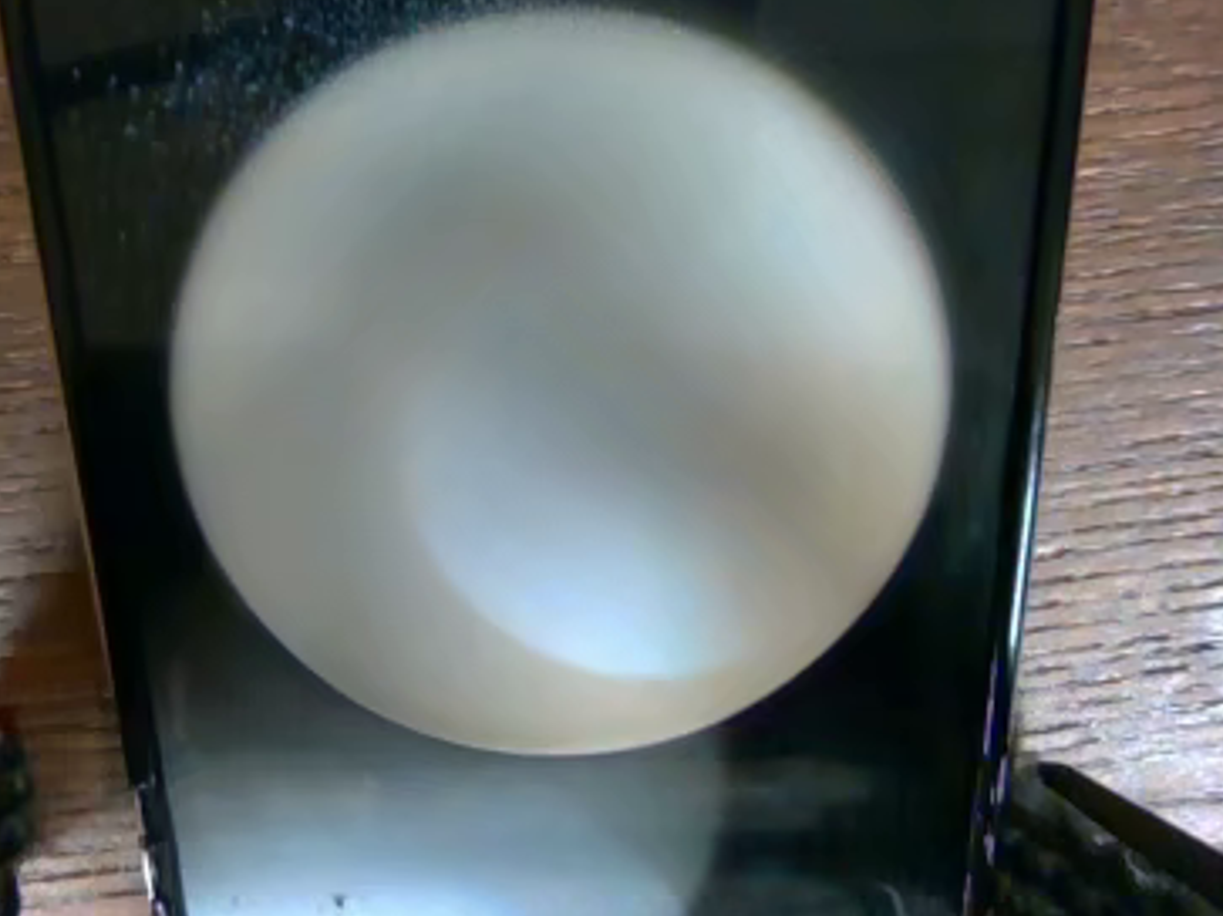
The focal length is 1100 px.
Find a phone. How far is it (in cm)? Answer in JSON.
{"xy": [709, 880], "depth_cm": 9.6}
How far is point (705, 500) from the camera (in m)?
0.085
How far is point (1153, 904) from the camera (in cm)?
7.6
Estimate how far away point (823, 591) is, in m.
0.088
